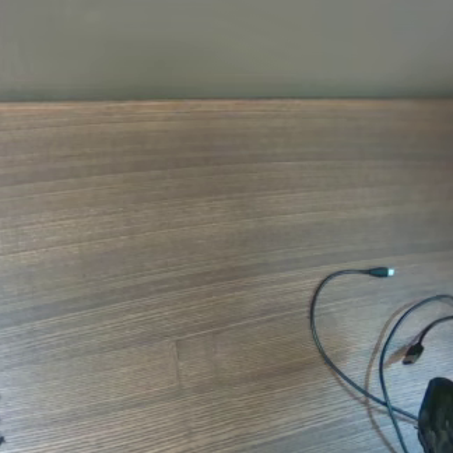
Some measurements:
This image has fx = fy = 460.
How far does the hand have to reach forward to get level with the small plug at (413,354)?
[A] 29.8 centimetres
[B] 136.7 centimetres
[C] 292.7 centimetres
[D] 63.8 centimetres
[A]
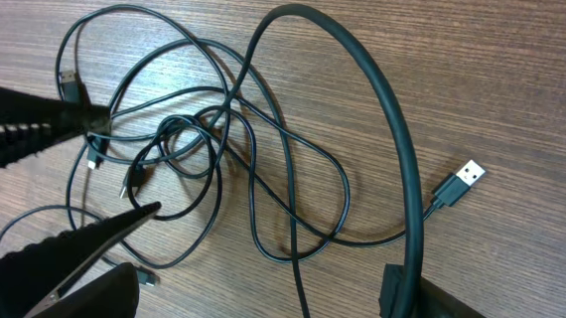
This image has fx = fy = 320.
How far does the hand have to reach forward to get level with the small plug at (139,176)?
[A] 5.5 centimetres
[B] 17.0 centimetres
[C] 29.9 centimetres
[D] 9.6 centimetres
[B]
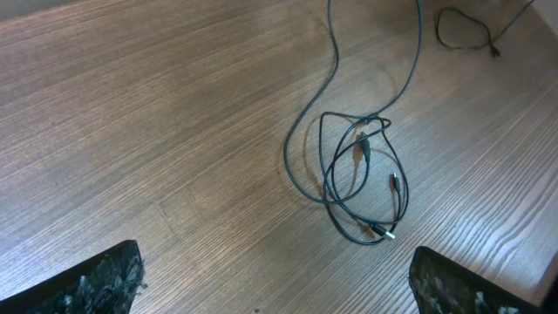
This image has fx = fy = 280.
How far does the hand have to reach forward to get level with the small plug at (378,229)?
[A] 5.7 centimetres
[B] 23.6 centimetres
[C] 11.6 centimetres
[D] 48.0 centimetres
[B]
